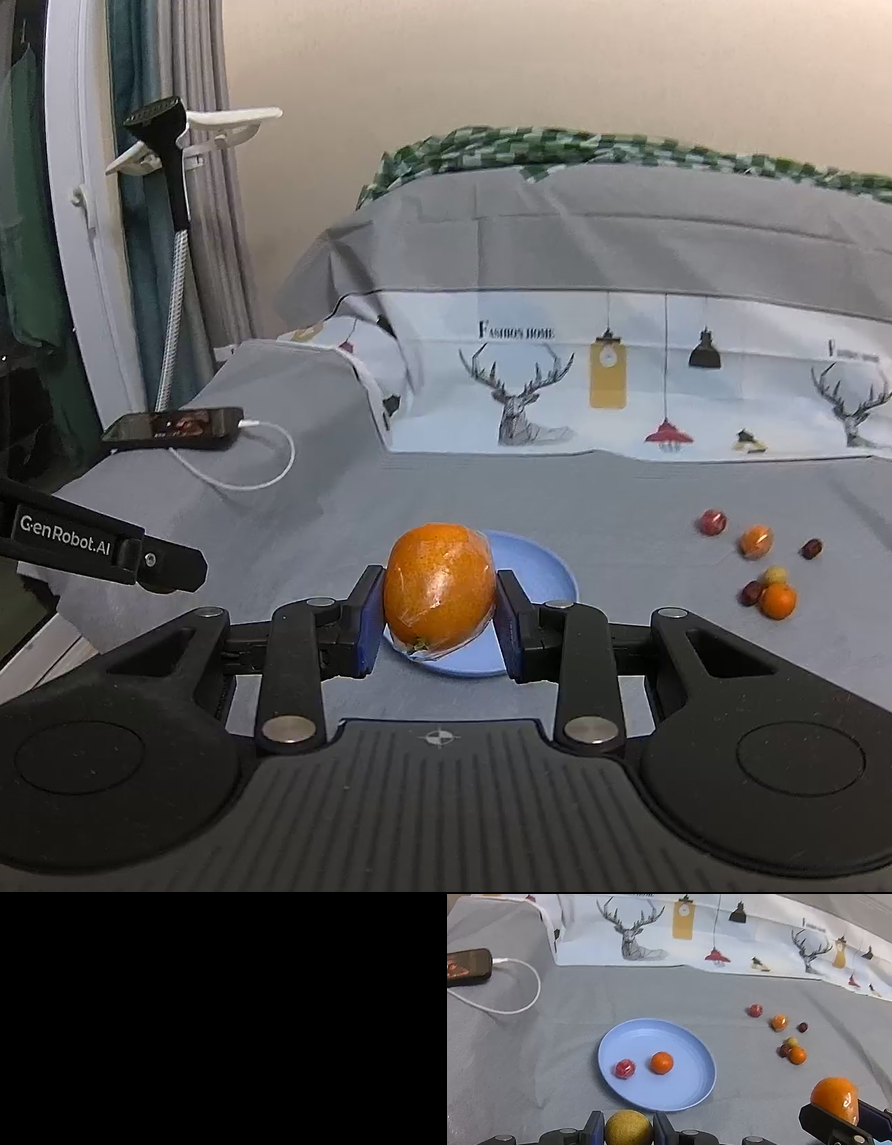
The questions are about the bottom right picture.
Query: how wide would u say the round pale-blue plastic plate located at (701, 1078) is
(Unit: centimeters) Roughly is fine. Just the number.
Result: 20
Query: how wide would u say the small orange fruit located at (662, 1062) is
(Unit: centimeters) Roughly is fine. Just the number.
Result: 4
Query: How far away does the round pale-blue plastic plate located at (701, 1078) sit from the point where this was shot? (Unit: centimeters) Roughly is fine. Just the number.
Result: 48
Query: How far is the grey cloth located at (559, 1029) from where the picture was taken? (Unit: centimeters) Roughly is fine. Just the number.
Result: 52
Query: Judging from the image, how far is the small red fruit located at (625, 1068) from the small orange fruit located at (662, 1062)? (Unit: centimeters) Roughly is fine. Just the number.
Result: 6
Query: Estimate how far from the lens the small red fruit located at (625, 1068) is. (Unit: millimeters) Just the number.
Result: 457
